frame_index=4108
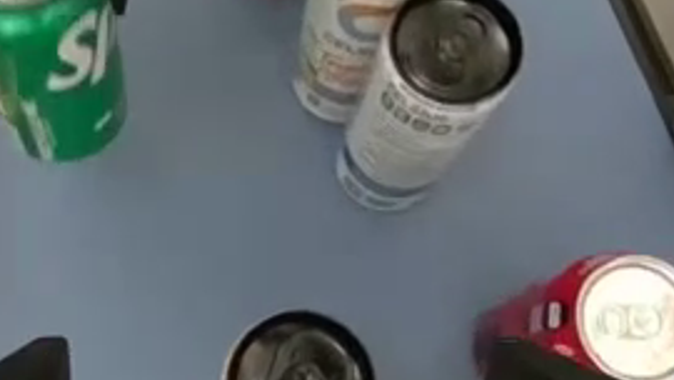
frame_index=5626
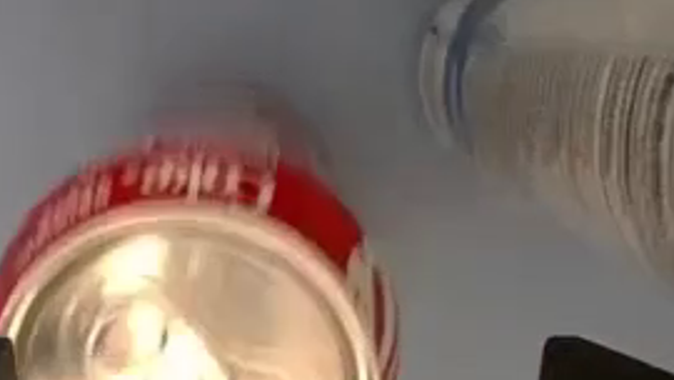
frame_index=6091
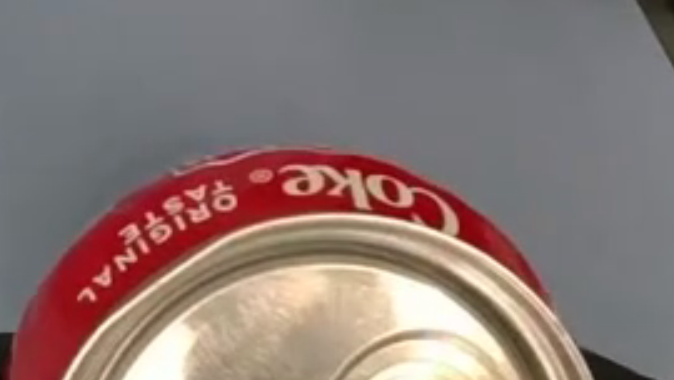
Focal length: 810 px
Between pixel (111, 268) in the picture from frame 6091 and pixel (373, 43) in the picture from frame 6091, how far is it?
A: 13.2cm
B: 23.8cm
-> A: 13.2cm
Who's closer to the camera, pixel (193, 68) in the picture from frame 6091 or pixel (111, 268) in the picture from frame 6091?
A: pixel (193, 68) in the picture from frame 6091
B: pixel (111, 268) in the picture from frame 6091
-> B: pixel (111, 268) in the picture from frame 6091
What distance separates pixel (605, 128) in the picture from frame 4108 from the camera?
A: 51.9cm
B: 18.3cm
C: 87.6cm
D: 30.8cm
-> A: 51.9cm
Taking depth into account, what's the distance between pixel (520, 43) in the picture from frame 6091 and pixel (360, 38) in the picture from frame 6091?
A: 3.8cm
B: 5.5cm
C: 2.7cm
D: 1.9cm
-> A: 3.8cm
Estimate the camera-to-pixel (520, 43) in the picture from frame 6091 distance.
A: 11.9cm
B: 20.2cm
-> B: 20.2cm
